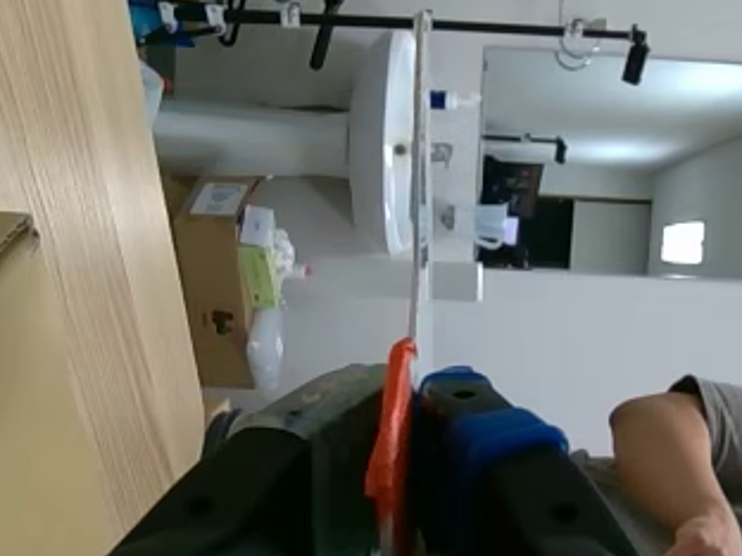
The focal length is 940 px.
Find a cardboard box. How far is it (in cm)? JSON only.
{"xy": [205, 231], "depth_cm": 194.1}
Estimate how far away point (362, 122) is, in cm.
202.1
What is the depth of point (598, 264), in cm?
243.0
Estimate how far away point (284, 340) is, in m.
2.30
